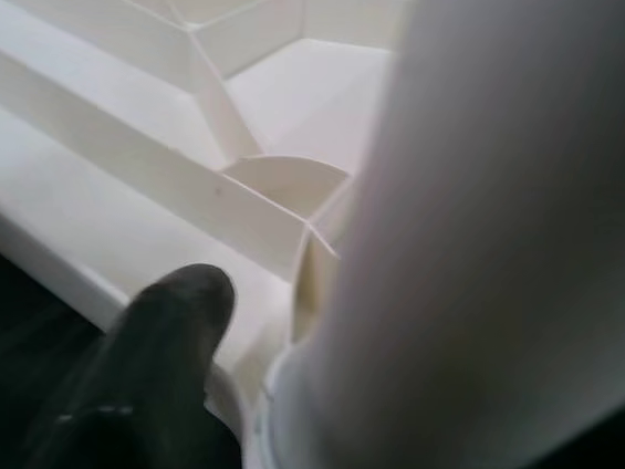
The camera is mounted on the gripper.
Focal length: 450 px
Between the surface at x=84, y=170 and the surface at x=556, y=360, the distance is 7.4 inches.
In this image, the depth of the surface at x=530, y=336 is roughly 3.6 inches.
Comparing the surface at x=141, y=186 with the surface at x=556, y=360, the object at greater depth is the surface at x=141, y=186.
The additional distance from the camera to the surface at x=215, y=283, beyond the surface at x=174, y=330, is 0.8 inches.
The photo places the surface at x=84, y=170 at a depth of 7.6 inches.
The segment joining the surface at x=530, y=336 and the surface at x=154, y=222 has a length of 5.5 inches.
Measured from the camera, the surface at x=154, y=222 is 7.0 inches away.
